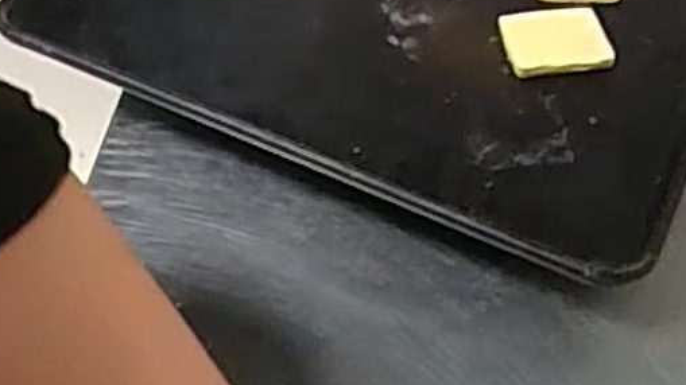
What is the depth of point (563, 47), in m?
0.575
